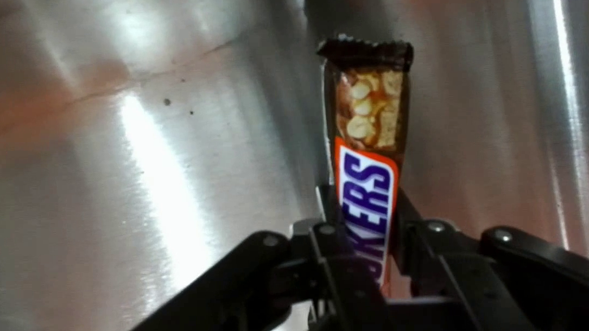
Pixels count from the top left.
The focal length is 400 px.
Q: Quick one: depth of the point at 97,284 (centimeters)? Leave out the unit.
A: 19.5
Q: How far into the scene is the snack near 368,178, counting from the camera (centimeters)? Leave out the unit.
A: 13.6
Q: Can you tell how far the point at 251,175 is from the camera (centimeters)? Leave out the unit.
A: 17.5
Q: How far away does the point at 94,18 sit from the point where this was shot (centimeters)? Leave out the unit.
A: 15.9
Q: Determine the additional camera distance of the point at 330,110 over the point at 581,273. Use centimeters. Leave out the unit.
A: 3.4
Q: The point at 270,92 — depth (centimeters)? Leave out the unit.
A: 16.4
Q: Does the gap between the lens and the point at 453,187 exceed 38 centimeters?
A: Nope.
